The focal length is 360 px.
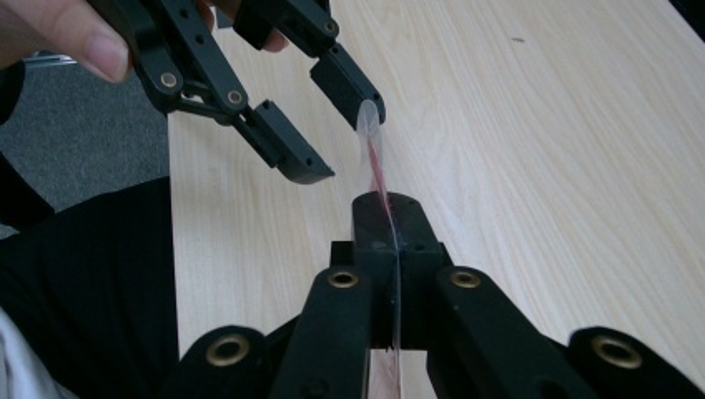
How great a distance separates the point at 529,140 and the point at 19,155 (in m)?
1.27

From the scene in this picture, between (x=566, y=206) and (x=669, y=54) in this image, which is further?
(x=669, y=54)

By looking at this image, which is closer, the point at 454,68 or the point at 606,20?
the point at 454,68

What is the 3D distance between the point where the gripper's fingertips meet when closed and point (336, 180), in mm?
210

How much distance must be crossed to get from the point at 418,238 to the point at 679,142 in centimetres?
41.8

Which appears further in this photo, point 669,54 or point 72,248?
point 669,54

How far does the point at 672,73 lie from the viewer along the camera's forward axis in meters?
0.39

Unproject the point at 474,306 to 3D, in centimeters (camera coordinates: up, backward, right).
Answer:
(-1.9, -6.5, 2.2)

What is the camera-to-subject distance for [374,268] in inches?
3.17

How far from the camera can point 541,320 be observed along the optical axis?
0.921 ft

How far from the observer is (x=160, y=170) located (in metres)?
0.99

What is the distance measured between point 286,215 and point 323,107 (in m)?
0.12

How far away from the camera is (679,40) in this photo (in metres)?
0.41

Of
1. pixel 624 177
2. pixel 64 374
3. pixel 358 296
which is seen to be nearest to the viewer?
pixel 358 296

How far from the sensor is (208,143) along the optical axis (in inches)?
12.90

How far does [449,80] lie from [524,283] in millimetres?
211

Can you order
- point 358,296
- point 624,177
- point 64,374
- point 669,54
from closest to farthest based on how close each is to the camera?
point 358,296 → point 64,374 → point 624,177 → point 669,54

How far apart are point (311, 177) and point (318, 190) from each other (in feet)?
0.52

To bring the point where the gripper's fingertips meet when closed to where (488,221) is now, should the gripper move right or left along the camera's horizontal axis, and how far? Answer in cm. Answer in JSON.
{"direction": "right", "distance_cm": 10.8}

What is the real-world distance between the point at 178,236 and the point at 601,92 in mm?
436

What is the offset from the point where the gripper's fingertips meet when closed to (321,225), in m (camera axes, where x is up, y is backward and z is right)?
(-0.015, -0.190, -0.034)

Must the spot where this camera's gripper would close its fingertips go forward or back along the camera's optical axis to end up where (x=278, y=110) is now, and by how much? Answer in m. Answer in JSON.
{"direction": "forward", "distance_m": 0.031}

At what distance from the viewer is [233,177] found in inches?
12.43

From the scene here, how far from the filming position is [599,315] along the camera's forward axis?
11.21 inches

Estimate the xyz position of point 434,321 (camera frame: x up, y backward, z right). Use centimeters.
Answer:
(-2.6, -7.6, 1.7)

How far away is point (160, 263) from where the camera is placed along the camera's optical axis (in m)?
0.35

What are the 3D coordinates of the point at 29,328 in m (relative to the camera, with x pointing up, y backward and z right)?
(-0.112, -0.310, -0.279)
